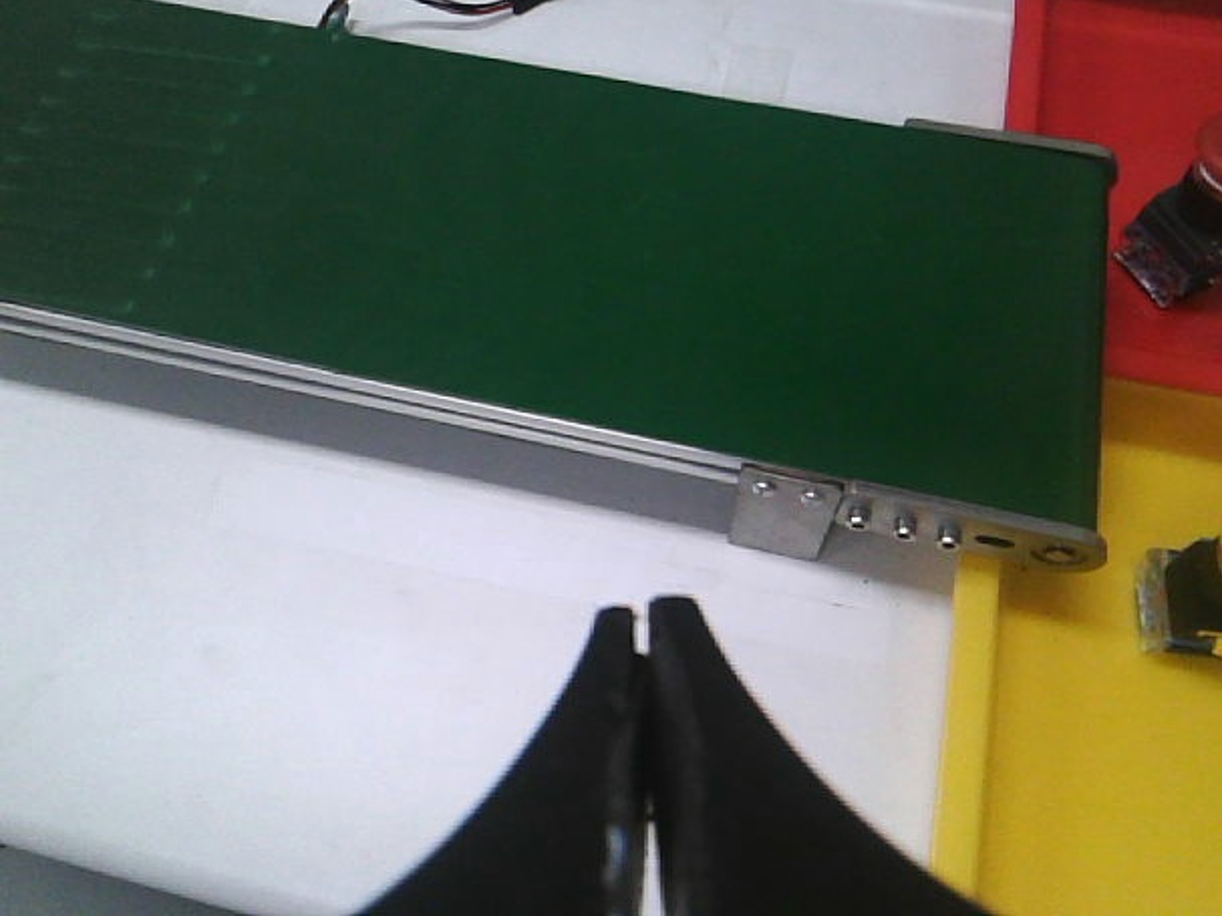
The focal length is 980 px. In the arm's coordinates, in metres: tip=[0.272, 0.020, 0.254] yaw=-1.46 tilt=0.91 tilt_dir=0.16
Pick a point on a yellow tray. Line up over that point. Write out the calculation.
Yellow tray: pixel (1116, 776)
Spot straight below the gripper: (711, 890)
Gap right in the image ≈ 0.136 m
Gap up in the image ≈ 0.030 m
Image right, in the arm's axes = (cos(yaw), sin(yaw)) = (cos(-1.46), sin(-1.46)) = (0.111, -0.994)
Image up, in the arm's axes = (-sin(yaw), cos(yaw)) = (0.994, 0.111)
Move = gap right · image right + gap up · image up = 0.136 · (0.111, -0.994) + 0.030 · (0.994, 0.111) = (0.045, -0.132) m
Target = tip + move = (0.272, 0.020) + (0.045, -0.132) = (0.317, -0.112) m
Length of the move = √(0.045² + (-0.132)²) = 0.139 m
Lined up to begin with (within 0.02 m)? 0.139 ≥ 0.02, so no
